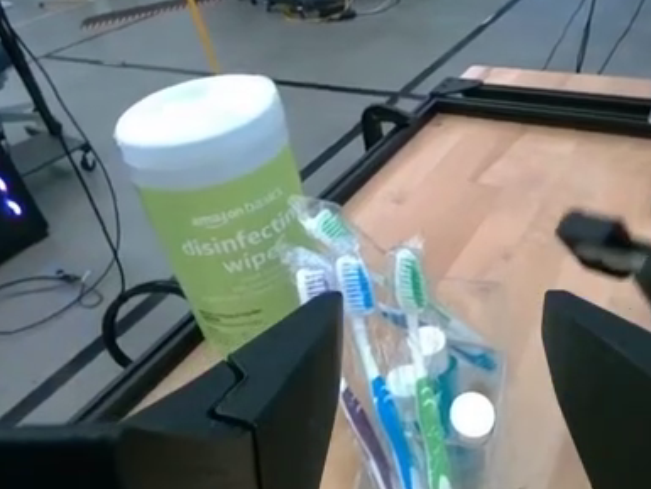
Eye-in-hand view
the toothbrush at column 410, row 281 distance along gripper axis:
14 centimetres
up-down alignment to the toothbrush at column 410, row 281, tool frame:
7 centimetres down
